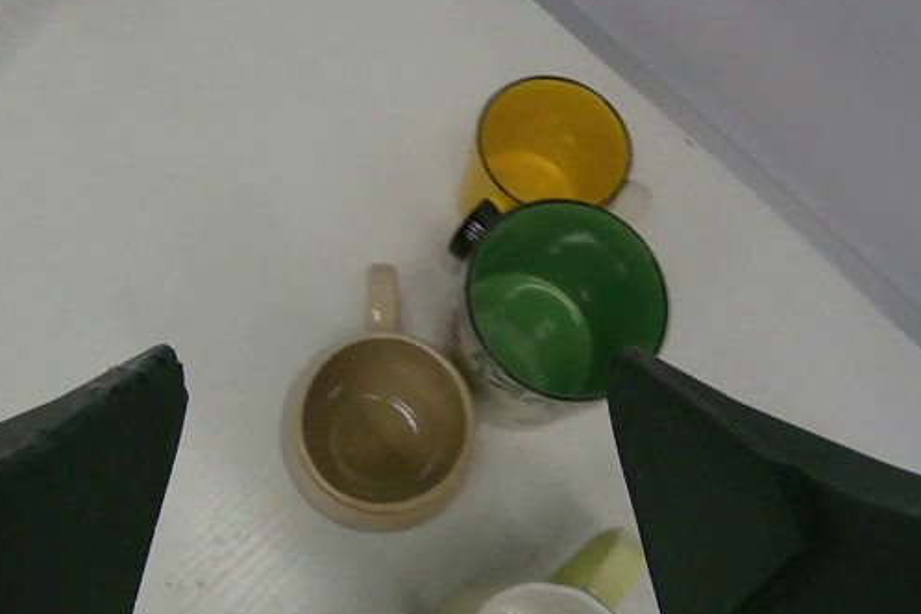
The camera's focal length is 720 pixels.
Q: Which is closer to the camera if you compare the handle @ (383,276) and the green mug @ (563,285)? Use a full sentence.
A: Of the handle @ (383,276) and the green mug @ (563,285), the lower depth value goes to the handle.
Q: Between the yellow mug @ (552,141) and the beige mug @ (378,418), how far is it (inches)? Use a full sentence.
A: Measured point to point, the beige mug @ (378,418) and the yellow mug @ (552,141) are 7.9 inches apart.
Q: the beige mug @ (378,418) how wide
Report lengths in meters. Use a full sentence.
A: A gripper closing on the beige mug @ (378,418) needs an opening of about 0.087 meters.
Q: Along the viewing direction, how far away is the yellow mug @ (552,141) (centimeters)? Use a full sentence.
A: The yellow mug @ (552,141) has a depth from the camera of 44.9 centimeters.
